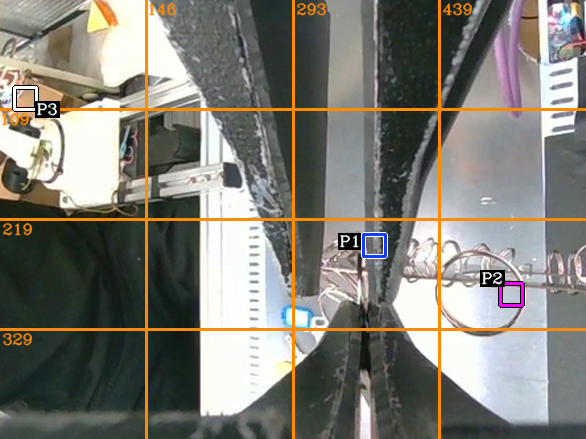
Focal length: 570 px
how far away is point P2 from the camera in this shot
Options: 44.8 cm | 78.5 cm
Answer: 44.8 cm
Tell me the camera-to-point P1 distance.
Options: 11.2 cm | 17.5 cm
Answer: 11.2 cm
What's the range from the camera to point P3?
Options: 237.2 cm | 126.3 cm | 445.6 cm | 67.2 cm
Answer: 237.2 cm
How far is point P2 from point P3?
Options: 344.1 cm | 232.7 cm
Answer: 232.7 cm
